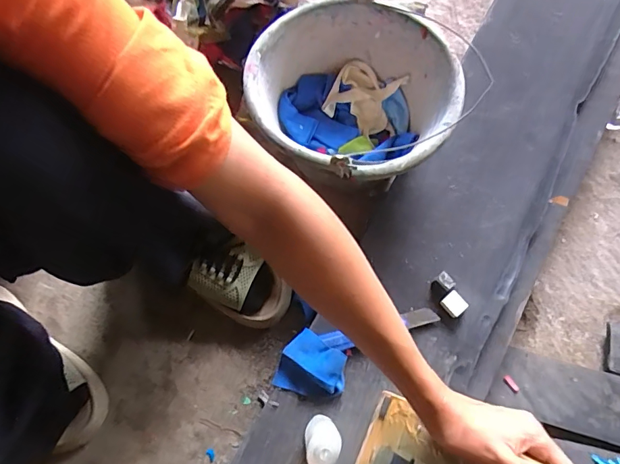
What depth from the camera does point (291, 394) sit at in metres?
0.489

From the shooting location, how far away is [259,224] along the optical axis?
28.9cm

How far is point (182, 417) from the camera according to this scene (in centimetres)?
54.3

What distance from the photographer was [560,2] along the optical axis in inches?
25.58

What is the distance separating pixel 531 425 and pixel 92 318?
0.526m

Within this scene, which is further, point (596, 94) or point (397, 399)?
point (596, 94)

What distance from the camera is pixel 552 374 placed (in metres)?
0.535

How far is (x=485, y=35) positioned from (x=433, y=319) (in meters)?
0.439

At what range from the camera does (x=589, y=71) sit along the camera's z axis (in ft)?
2.068

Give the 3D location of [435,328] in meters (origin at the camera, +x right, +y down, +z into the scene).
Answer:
(0.150, 0.115, 0.512)

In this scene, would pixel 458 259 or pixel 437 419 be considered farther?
pixel 458 259

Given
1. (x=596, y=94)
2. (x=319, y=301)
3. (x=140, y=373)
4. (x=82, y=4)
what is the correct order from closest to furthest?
(x=82, y=4) < (x=319, y=301) < (x=140, y=373) < (x=596, y=94)

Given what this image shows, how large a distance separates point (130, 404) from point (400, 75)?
563mm

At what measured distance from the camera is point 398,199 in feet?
1.873

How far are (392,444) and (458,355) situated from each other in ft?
0.450

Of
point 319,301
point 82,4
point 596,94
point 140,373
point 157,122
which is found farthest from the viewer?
point 596,94

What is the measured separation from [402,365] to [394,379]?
0.072ft

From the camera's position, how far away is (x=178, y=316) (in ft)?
1.888

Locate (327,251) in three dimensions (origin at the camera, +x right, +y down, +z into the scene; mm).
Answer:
(12, 13, 292)

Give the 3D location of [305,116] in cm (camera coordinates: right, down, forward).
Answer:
(-0.6, -16.2, 60.3)

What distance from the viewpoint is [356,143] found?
1.948 feet

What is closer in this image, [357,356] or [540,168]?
[357,356]

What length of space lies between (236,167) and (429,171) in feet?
1.244
